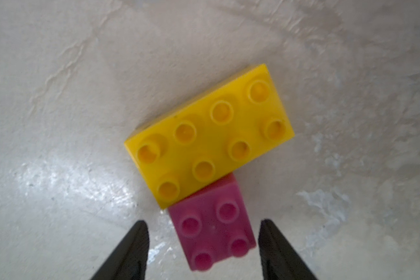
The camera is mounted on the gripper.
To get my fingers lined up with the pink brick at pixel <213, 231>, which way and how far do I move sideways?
right: 4 mm
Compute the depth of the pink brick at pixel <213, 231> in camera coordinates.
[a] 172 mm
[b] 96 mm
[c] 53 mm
b
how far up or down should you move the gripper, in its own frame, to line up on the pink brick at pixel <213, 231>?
up: 1 mm
